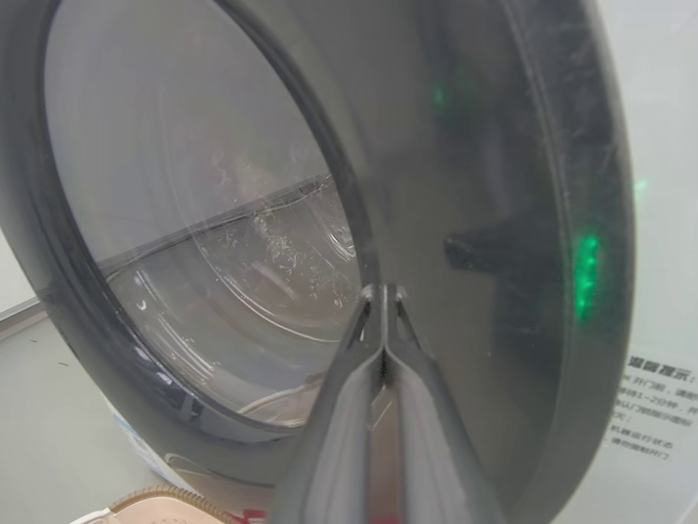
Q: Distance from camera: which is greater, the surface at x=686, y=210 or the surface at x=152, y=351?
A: the surface at x=152, y=351
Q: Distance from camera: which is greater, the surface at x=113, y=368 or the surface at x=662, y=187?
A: the surface at x=113, y=368
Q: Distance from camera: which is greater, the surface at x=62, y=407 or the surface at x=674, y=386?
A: the surface at x=62, y=407
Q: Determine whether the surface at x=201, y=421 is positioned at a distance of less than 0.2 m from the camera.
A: nope
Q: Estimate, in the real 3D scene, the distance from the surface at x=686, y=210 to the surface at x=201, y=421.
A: approximately 0.313 m
